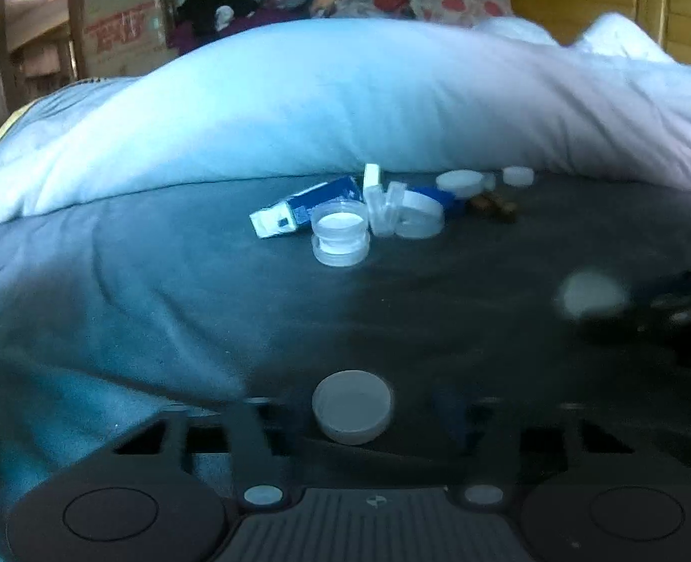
Q: Does point [236, 64] appear closer to the camera than point [114, 310] in this picture? Write 1 for yes and 0 for no.
A: 0
Q: What distance is point [97, 158] from the camera at? Reply in plain English.
A: Point [97, 158] is at a depth of 42.0 centimeters.
Q: Depth reading at point [673, 165]? Reply in plain English.
A: The distance between the camera and point [673, 165] comes out to 30.7 centimeters.
